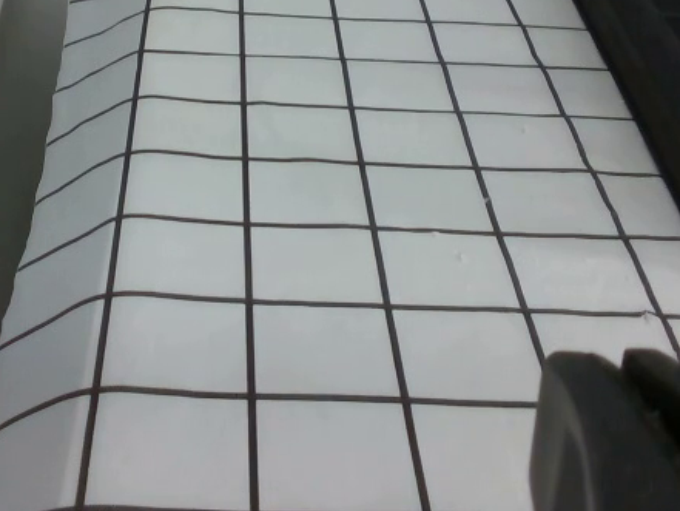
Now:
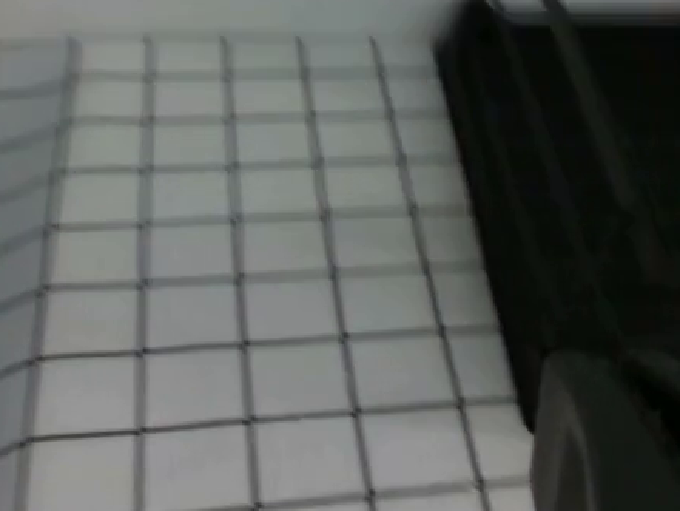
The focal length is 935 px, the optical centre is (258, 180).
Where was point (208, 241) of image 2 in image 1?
[318, 73]
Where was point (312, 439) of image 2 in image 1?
[449, 247]
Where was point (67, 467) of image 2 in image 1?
[166, 248]
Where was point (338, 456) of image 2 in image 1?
[482, 264]
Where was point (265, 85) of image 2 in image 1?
out of view
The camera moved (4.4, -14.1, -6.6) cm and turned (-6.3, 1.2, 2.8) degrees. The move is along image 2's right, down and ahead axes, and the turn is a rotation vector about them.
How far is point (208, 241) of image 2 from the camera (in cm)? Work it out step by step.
In image 1: (318, 73)
Lens distortion: small
Corrected for the turn = (318, 73) rotated by (6.3, -1.2, -2.8) degrees = (291, -35)
Shift in y = -35 - 241 = -276 px
Pixels from centre = -35 - 180 = -215 px
Depth = (focal length · move down - pixels from centre · move ahead) / shift = (935 · (-14.1) - (-215) · (-6.6)) / (-276) = (-13183.5 - 1419) / (-276) = -14602.5 / (-276) = 52.9 cm
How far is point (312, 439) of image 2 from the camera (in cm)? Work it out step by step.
In image 1: (449, 247)
Lens distortion: small
Corrected for the turn = (449, 247) rotated by (6.3, -1.2, -2.8) degrees = (429, 135)
Shift in y = 135 - 439 = -304 px
Pixels from centre = 135 - 180 = -45 px
Depth = (focal length · move down - pixels from centre · move ahead) / shift = (935 · (-14.1) - (-45) · (-6.6)) / (-304) = (-13183.5 - 297) / (-304) = -13480.5 / (-304) = 44.3 cm
